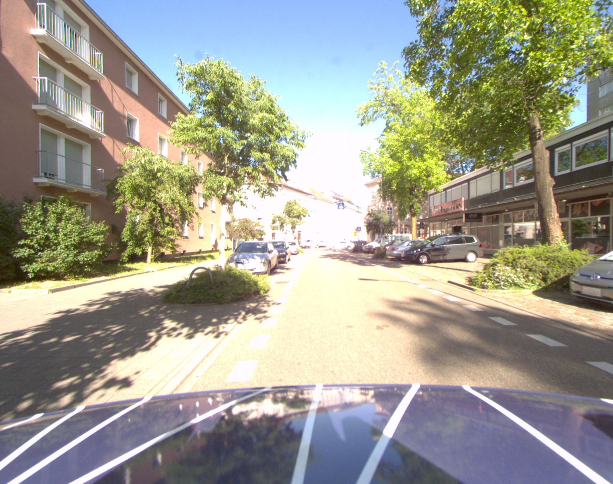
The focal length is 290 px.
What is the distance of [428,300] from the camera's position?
7.58 metres

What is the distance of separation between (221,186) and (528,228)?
65.1 ft

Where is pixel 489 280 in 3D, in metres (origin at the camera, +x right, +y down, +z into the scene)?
(5.74, 1.20, 8.64)

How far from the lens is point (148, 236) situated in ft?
48.4

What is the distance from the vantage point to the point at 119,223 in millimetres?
16120

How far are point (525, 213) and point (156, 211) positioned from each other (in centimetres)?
2225

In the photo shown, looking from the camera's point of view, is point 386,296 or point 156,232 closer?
point 386,296

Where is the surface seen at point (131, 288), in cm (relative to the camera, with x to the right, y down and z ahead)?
(-579, 154, 983)

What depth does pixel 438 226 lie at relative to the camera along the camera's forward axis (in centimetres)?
3205

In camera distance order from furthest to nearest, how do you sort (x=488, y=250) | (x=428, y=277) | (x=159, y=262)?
(x=488, y=250), (x=159, y=262), (x=428, y=277)

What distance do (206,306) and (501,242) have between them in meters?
22.2

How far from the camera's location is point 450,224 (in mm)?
29106

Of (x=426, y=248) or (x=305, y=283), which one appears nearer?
(x=305, y=283)

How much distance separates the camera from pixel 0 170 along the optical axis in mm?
10244

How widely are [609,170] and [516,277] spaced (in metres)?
10.8

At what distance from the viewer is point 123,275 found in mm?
12029

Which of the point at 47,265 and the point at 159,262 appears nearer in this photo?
the point at 47,265

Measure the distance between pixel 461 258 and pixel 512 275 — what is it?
8.87 m

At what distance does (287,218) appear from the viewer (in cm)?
3376

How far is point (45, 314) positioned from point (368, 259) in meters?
19.2

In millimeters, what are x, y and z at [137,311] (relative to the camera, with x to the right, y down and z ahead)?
(-3910, 1619, 6871)

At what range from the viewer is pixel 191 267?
53.1 ft

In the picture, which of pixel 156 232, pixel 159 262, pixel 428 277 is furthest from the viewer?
pixel 159 262
